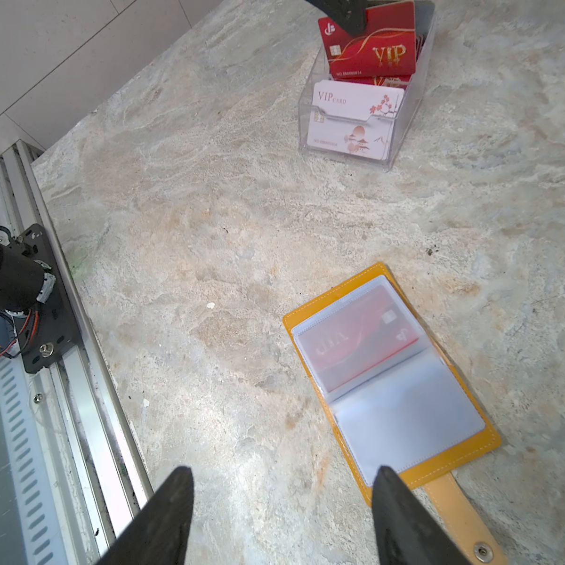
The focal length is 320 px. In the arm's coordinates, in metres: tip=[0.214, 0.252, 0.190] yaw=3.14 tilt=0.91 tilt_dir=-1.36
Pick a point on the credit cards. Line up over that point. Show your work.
Credit cards: pixel (358, 337)
Spot straight below the gripper: (333, 465)
Gap right in the image ≈ 0.030 m
Gap up in the image ≈ 0.092 m
Image right, in the arm's axes = (cos(yaw), sin(yaw)) = (cos(3.14), sin(3.14)) = (-1.000, 0.002)
Image up, in the arm's axes = (-sin(yaw), cos(yaw)) = (-0.002, -1.000)
Move = gap right × image right + gap up × image up = 0.030 × (-1.000, 0.002) + 0.092 × (-0.002, -1.000) = (-0.030, -0.092) m
Goal = tip + move = (0.214, 0.252) + (-0.030, -0.092) = (0.184, 0.160) m
Length of the move = √((-0.030)² + (-0.092)²) = 0.097 m
Lined up already (within 0.02 m)? 0.097 ≥ 0.02, so no
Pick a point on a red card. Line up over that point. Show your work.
Red card: pixel (373, 48)
Spot straight below the gripper: (333, 465)
Gap right in the image ≈ 0.072 m
Gap up in the image ≈ 0.331 m
Image right, in the arm's axes = (cos(yaw), sin(yaw)) = (cos(3.14), sin(3.14)) = (-1.000, 0.002)
Image up, in the arm's axes = (-sin(yaw), cos(yaw)) = (-0.002, -1.000)
Move = gap right × image right + gap up × image up = 0.072 × (-1.000, 0.002) + 0.331 × (-0.002, -1.000) = (-0.073, -0.331) m
Goal = tip + move = (0.214, 0.252) + (-0.073, -0.331) = (0.141, -0.079) m
Length of the move = √((-0.073)² + (-0.331)²) = 0.339 m
Lined up already (within 0.02 m)? 0.339 ≥ 0.02, so no
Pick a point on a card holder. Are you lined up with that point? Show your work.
Card holder: pixel (439, 464)
Spot straight below the gripper: (333, 465)
Gap right in the image ≈ 0.077 m
Gap up in the image ≈ 0.001 m
Image right, in the arm's axes = (cos(yaw), sin(yaw)) = (cos(3.14), sin(3.14)) = (-1.000, 0.002)
Image up, in the arm's axes = (-sin(yaw), cos(yaw)) = (-0.002, -1.000)
Move = gap right × image right + gap up × image up = 0.077 × (-1.000, 0.002) + 0.001 × (-0.002, -1.000) = (-0.077, -0.001) m
Goal = tip + move = (0.214, 0.252) + (-0.077, -0.001) = (0.137, 0.251) m
Length of the move = √((-0.077)² + (-0.001)²) = 0.077 m
Lined up (within 0.02 m)? 0.077 ≥ 0.02, so no
